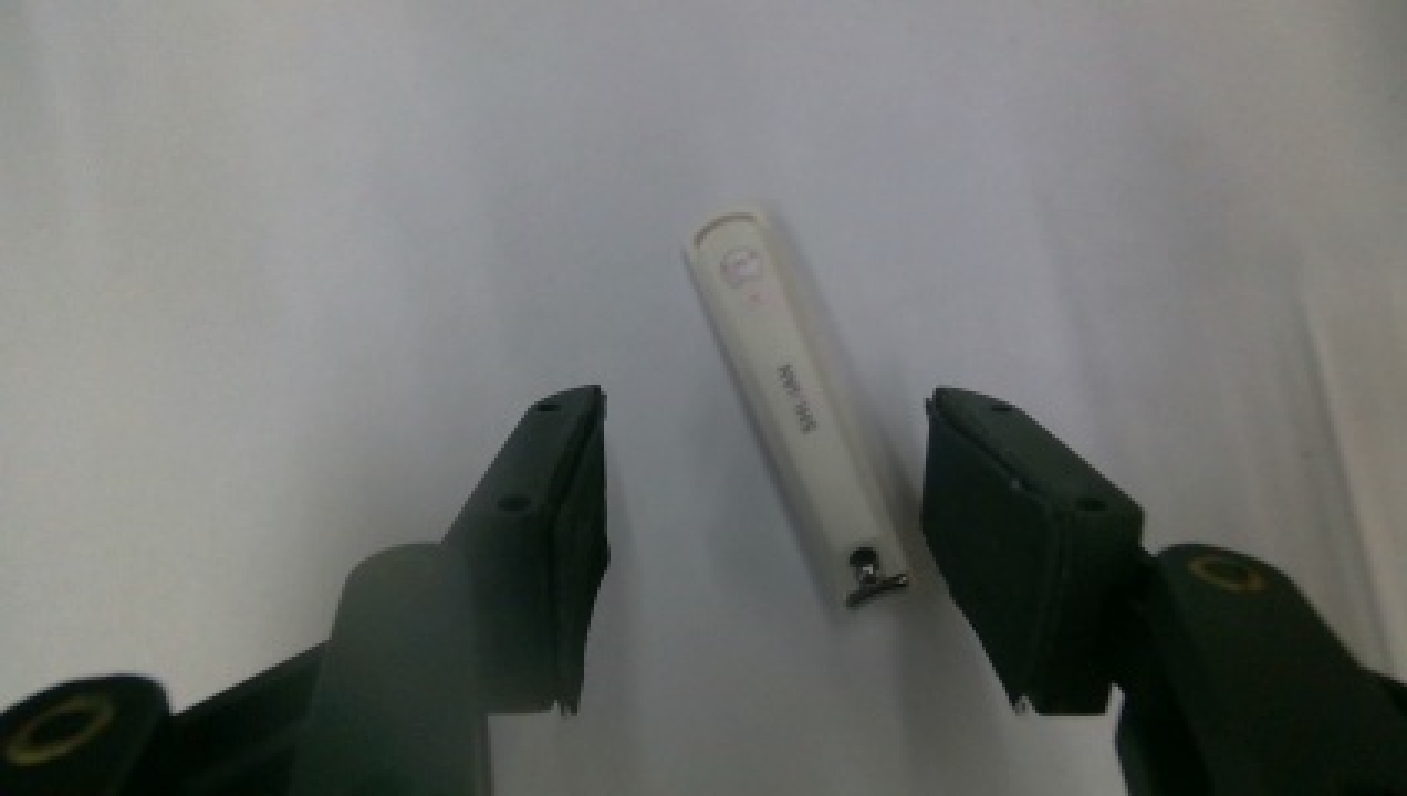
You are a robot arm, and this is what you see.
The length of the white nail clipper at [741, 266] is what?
7.0 cm
